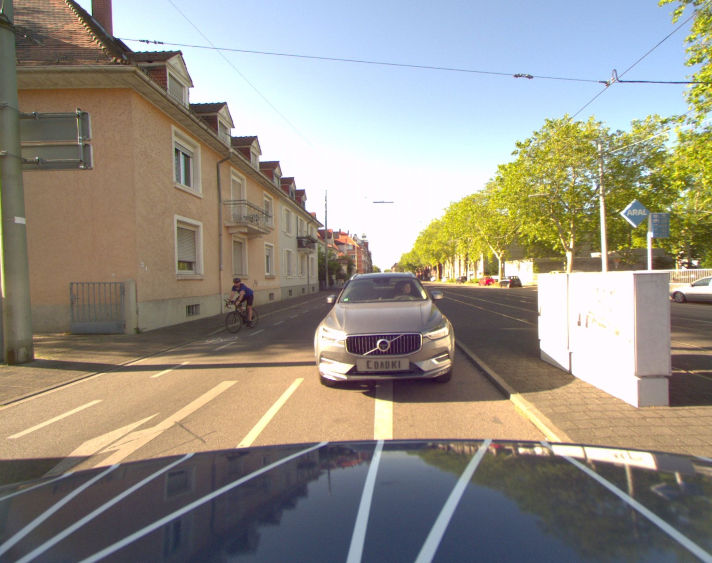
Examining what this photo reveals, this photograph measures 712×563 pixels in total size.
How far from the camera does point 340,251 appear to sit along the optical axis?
67.7 meters

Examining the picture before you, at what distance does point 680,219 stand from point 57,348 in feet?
194

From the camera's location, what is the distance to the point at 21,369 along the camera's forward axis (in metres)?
6.45

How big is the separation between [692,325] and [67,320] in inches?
698

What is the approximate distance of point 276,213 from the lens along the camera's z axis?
22111 millimetres

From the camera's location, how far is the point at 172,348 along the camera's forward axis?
8744mm

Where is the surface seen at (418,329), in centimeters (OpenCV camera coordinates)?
(83, 63, 406)

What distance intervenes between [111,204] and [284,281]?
549 inches

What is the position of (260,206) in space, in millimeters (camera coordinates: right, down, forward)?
(-5533, -4383, 19242)

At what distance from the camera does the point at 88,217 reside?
9.90 meters

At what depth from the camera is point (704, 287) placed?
13830 millimetres

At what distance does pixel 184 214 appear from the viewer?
12192 millimetres

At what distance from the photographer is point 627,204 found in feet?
80.4

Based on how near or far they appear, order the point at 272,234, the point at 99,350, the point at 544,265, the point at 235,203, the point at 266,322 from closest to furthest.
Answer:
1. the point at 99,350
2. the point at 266,322
3. the point at 235,203
4. the point at 272,234
5. the point at 544,265

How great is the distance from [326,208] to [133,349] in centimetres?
3239

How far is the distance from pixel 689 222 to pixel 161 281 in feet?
180

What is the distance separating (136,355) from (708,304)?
921 inches

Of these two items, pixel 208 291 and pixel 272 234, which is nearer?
pixel 208 291

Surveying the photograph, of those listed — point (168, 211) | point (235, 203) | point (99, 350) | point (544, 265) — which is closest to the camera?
point (99, 350)

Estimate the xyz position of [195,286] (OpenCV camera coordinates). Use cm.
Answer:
(-608, 20, 1278)

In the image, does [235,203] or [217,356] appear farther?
[235,203]

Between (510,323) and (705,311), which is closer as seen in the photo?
(510,323)

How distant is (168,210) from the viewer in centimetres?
1134
